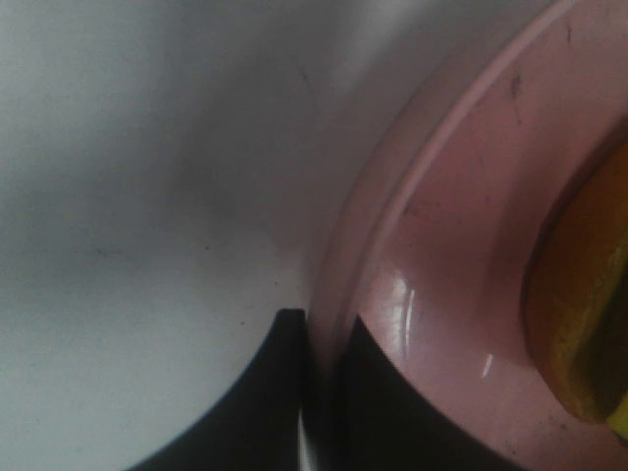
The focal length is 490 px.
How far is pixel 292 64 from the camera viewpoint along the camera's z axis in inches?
5.60

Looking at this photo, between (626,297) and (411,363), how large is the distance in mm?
59

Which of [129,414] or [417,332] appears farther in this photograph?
[129,414]

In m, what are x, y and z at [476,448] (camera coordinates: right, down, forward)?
(0.021, 0.030, 0.064)

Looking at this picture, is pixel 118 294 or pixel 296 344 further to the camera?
pixel 118 294

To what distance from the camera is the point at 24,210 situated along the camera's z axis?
4.82 inches

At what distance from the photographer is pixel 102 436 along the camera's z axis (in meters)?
0.153

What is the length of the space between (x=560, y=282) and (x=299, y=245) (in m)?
0.077

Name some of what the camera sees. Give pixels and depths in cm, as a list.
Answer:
- burger (579, 294): 13.0 cm
- round pink plate (451, 256): 12.8 cm

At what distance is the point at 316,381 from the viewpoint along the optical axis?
100mm

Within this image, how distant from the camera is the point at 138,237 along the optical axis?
0.138 metres

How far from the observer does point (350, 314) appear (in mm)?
106

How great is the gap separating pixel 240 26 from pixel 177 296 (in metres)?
0.080

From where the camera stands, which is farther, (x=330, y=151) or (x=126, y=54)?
(x=330, y=151)

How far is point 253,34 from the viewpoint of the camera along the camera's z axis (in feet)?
0.441

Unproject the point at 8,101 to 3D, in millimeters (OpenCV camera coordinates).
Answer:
(-70, -26, 114)

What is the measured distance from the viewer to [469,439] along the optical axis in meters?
0.067

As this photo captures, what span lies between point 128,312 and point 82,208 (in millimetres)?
34
